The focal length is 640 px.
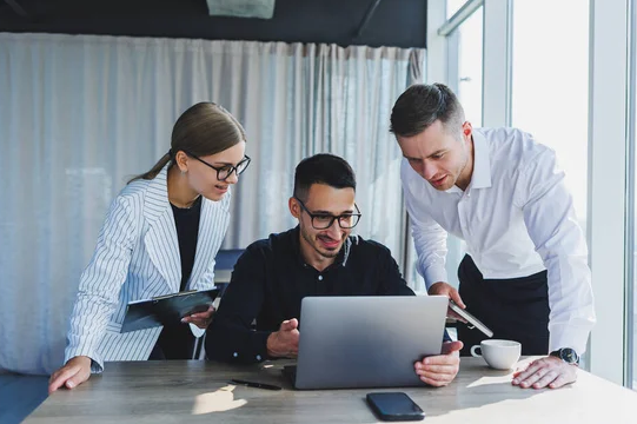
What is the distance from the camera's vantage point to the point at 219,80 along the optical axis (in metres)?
4.99

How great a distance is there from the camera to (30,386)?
4492 mm

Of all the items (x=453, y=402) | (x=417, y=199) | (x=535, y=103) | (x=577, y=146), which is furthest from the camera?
(x=535, y=103)

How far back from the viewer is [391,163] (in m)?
5.12

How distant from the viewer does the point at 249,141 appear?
16.5 ft

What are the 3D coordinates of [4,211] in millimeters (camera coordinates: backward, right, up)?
(-4915, -2414, 4)

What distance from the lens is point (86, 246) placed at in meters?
4.92

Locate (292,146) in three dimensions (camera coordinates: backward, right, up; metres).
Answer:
(-5.06, -0.21, 0.52)

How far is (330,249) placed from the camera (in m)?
1.95

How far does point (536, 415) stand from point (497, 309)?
0.85m

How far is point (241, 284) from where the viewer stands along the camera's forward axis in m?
1.95

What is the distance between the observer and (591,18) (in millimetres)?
2594

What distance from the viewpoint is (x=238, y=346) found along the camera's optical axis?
171 cm

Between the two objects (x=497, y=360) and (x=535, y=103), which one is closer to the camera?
(x=497, y=360)

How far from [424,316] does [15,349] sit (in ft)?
14.3

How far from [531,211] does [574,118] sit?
1246 mm

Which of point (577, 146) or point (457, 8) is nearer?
point (577, 146)

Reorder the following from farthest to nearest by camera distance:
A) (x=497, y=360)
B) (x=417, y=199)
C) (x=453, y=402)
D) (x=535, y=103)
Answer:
(x=535, y=103)
(x=417, y=199)
(x=497, y=360)
(x=453, y=402)

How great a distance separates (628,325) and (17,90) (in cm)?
445

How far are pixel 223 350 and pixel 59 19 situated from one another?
4.06 meters

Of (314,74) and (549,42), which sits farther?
(314,74)

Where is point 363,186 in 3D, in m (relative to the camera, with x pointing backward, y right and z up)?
(-5.09, 0.36, 0.20)

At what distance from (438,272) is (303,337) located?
3.34ft
